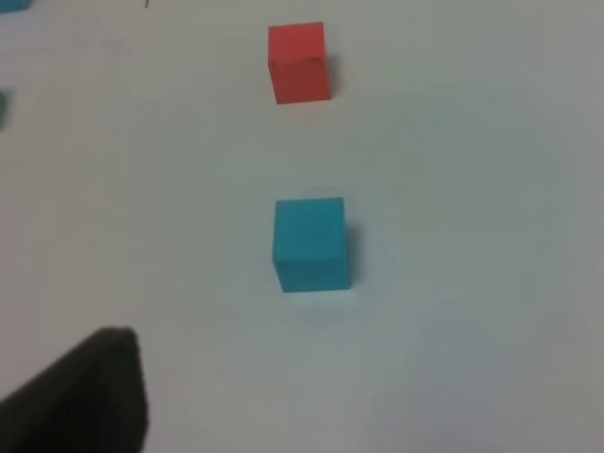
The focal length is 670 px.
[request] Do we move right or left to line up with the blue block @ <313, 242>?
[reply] Left.
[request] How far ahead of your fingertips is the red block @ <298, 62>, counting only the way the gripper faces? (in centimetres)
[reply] 35.2 centimetres.
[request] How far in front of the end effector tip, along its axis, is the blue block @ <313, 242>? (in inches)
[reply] 9.0 inches.
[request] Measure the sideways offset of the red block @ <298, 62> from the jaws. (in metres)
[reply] Left by 0.040 metres.
